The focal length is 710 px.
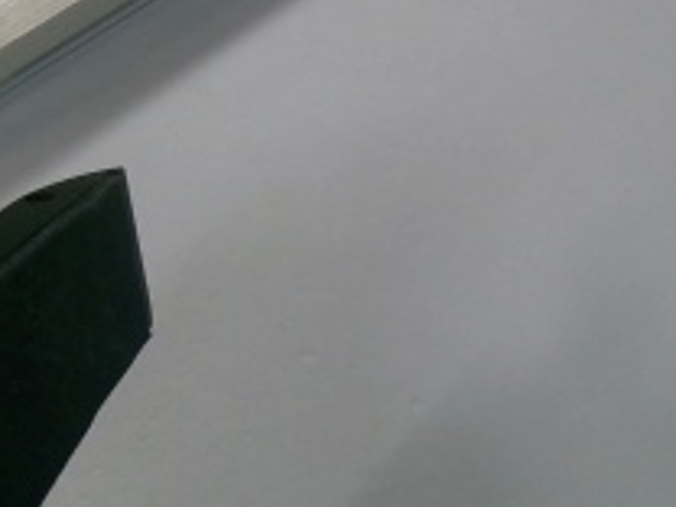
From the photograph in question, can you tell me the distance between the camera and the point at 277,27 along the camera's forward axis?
0.238 m

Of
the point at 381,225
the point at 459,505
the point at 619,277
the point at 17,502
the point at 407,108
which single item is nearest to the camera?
the point at 17,502

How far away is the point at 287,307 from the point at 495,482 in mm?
65

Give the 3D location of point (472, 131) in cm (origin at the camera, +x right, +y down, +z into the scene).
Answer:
(3.9, -3.5, 19.8)

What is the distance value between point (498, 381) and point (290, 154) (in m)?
0.090

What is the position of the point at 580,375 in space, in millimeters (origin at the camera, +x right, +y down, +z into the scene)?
(54, 27, 154)

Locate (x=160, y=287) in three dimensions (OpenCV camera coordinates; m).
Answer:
(-0.044, 0.008, 0.187)

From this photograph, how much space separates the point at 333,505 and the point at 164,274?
2.97 inches

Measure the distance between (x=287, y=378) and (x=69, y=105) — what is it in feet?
0.404

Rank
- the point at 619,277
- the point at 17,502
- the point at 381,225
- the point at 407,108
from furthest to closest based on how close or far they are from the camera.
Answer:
the point at 407,108, the point at 381,225, the point at 619,277, the point at 17,502

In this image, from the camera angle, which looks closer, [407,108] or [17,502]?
[17,502]

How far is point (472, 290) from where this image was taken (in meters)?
0.170

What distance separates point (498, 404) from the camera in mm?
154

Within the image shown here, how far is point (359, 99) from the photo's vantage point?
213mm

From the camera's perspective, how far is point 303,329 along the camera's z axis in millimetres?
173

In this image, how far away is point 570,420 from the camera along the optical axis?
0.149 metres

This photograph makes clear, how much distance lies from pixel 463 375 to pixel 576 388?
2.5cm

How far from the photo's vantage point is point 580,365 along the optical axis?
6.10 inches

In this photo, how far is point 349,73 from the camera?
21.9 centimetres

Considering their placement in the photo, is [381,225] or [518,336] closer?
[518,336]

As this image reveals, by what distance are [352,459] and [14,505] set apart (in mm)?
86

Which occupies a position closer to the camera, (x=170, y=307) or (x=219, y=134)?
(x=170, y=307)

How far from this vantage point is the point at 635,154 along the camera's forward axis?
0.602ft
